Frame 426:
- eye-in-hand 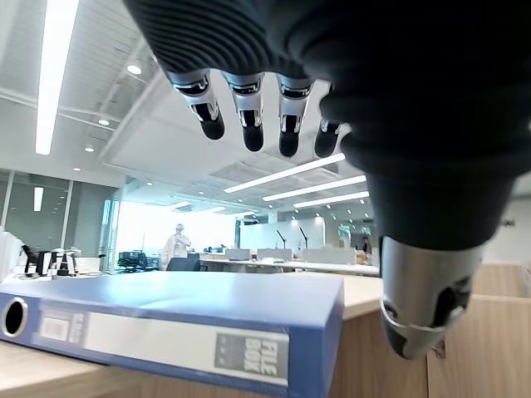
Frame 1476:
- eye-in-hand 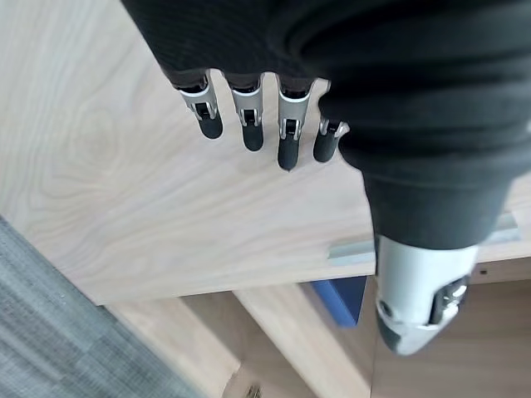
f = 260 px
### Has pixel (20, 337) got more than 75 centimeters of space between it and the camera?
no

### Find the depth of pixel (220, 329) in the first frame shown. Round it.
approximately 14 centimeters

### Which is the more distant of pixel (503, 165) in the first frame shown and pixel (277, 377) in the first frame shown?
pixel (277, 377) in the first frame shown

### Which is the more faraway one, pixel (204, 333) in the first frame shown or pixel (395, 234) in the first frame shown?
pixel (204, 333) in the first frame shown

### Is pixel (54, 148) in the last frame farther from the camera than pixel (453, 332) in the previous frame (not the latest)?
no

